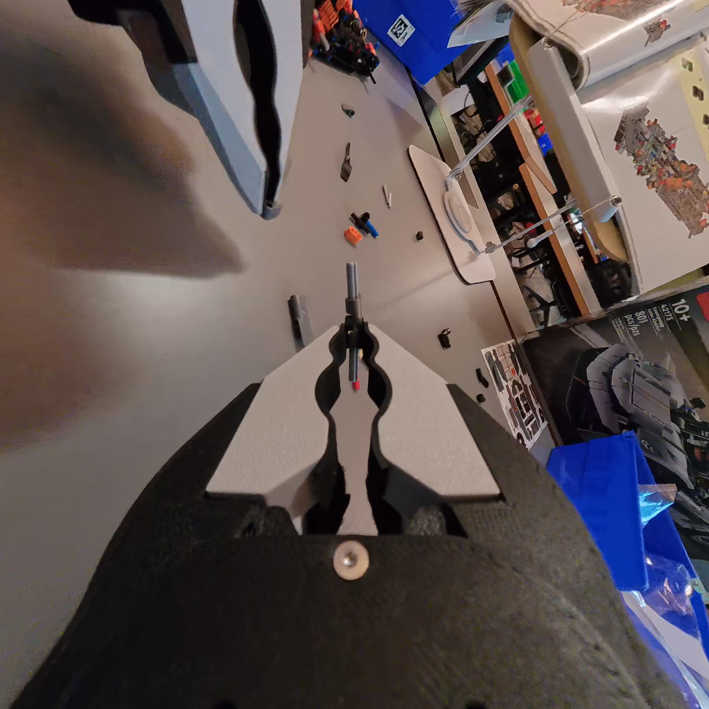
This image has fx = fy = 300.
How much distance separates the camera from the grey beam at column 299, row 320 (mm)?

About 196 millimetres.

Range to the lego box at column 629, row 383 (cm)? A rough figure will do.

Around 45 centimetres.

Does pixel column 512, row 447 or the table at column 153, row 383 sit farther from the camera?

It would be the table at column 153, row 383.

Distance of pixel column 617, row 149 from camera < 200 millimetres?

No

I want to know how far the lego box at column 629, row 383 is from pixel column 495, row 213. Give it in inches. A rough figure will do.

Around 150 inches.

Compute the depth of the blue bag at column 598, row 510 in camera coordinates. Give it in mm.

Depth: 301 millimetres.

